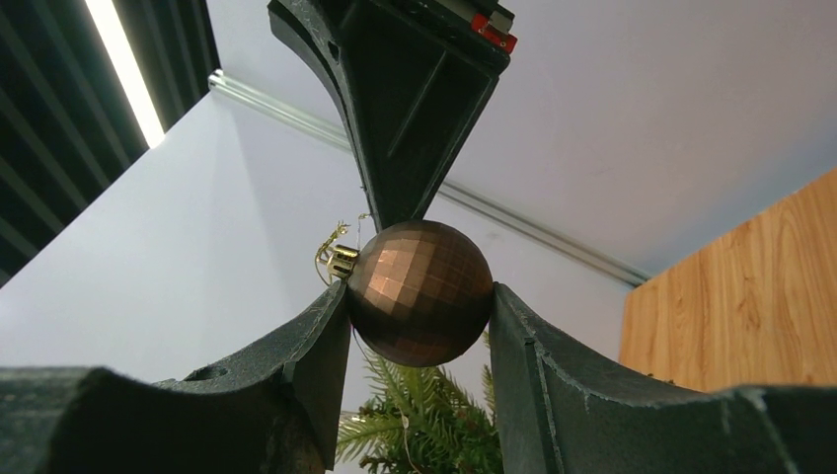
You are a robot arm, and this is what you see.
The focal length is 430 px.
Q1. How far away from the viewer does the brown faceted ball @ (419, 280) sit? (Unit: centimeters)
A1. 11.9

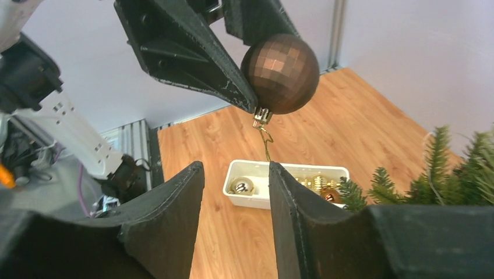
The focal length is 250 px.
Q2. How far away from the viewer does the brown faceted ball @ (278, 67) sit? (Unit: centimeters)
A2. 13.2

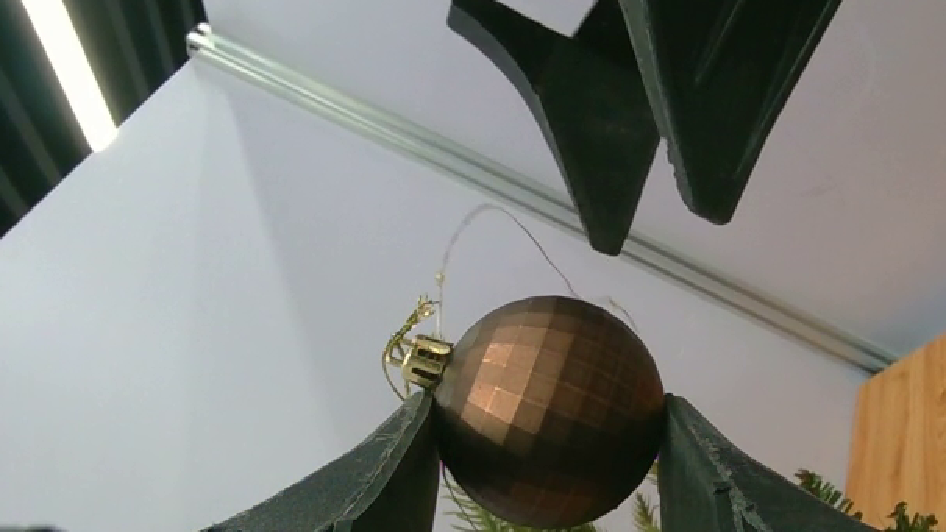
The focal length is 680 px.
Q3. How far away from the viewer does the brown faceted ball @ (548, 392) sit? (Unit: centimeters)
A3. 11.9

